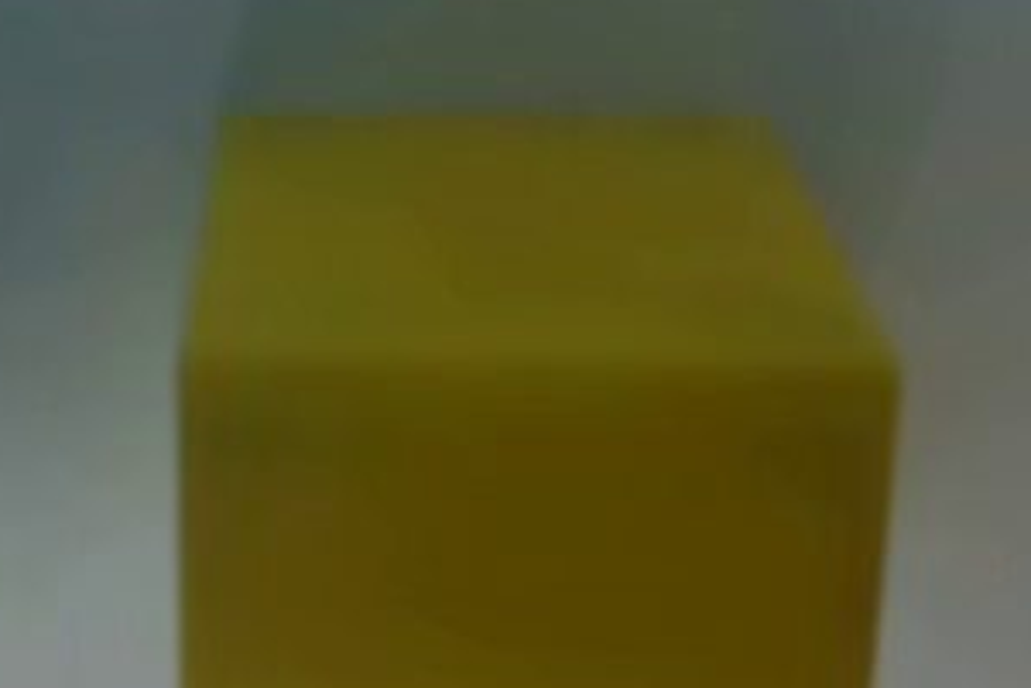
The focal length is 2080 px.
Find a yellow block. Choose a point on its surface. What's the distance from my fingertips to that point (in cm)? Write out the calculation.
Where the fingertips would meet: pixel (328, 583), depth ≈ 12.0 cm
Yellow block: pixel (536, 470), depth ≈ 11.5 cm
Ahead = object depth − fingertip depth = 11.5 − 12.0 = -0.5 cm
Right of the fingertips ≈ 1.1 cm
Down from the fingertips ≈ -0.8 cm
Distance = √(ahead² + right² + down²) = √((-0.5)² + 1.1² + (-0.8)²) = 1.4 cm
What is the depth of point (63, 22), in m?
0.147
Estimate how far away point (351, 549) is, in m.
0.116
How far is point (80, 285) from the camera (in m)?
0.152
